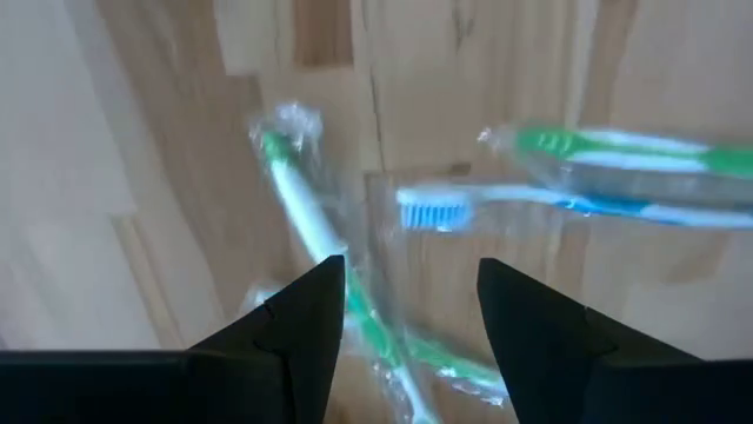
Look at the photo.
<question>The blue-and-white toothbrush at (x=438, y=205) — depth?</question>
<answer>15.7 cm</answer>
<question>Is the blue-and-white toothbrush at (x=438, y=205) left or right of the gripper, and by how much?</question>
<answer>1.4 cm to the right</answer>
